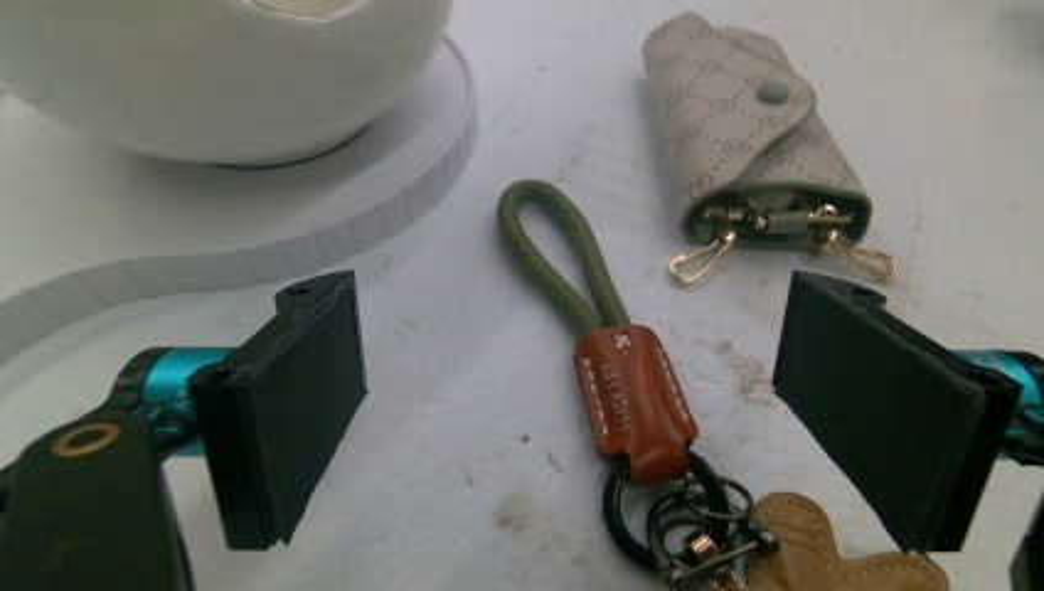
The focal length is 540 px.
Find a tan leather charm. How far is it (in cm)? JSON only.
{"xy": [643, 424], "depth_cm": 12.3}
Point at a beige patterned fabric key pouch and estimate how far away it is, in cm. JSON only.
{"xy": [769, 193], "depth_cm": 16.9}
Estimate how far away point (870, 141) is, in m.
0.225
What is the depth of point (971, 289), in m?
0.175
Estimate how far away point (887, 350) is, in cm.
7.6
